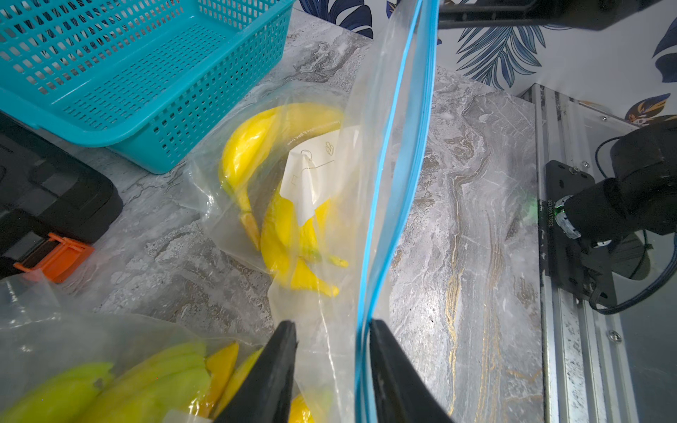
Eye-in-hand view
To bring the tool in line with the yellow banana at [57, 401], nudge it left.
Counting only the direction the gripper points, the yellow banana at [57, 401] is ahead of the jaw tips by 0.4 in.
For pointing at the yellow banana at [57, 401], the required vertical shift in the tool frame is down.
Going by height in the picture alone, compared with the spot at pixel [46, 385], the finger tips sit higher.
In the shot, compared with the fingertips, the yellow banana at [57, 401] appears lower.
